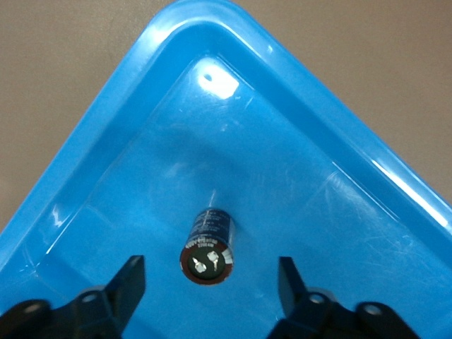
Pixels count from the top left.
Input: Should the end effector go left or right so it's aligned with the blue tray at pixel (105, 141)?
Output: Left.
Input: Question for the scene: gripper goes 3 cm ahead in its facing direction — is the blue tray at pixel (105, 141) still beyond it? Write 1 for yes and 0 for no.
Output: 0
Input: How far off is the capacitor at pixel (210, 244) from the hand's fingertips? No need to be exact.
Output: 3 cm.
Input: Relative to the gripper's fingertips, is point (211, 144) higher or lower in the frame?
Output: Higher.
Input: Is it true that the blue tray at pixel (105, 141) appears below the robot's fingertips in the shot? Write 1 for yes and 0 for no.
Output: 0.
